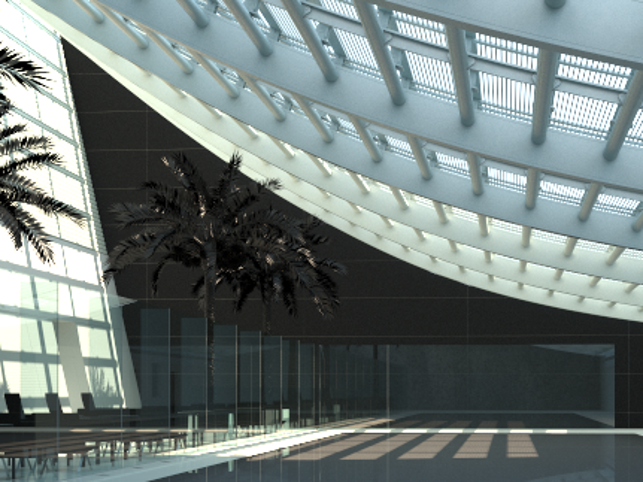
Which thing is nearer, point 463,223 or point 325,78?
point 325,78

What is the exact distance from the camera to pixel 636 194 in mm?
20033

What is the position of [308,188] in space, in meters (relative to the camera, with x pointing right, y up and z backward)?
(-0.35, 1.39, -36.22)

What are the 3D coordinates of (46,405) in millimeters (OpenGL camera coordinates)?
(-3541, -2134, -16892)

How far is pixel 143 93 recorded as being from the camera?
37182mm

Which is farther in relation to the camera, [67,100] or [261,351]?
[67,100]

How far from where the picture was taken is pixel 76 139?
143ft

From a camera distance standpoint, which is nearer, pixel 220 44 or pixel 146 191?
pixel 220 44

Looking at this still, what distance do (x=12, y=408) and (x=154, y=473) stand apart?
3934 mm

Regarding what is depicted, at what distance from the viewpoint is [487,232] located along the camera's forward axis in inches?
1132

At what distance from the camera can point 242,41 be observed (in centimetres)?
1790

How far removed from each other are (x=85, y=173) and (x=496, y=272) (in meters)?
15.2

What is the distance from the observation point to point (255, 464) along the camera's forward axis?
21695 mm

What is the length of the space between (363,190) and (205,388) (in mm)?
6342

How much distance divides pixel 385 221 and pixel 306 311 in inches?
344

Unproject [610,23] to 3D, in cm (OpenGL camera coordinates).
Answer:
(244, 182, -1112)

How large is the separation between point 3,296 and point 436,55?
5.79m

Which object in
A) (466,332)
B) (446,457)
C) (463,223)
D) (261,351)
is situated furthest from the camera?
(466,332)

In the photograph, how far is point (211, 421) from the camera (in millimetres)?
26014

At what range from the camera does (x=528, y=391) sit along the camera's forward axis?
131 feet

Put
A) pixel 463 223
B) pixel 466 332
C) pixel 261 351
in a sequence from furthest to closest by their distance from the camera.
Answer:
pixel 466 332 → pixel 261 351 → pixel 463 223

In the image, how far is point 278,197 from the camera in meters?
43.1

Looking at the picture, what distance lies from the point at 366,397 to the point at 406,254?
4.80 meters
